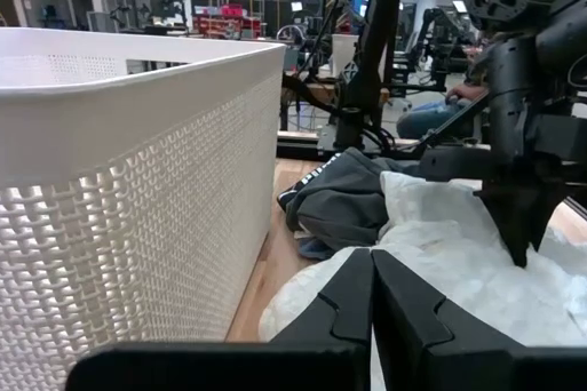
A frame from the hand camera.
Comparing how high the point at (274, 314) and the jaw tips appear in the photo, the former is lower.
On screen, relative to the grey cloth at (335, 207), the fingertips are lower.
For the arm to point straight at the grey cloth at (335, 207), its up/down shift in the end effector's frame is 8.2 cm down.
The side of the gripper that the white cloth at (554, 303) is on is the right.
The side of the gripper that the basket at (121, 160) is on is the left.
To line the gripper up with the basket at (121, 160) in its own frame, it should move 8.3 cm left and 2.8 cm up.
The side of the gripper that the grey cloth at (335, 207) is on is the left.
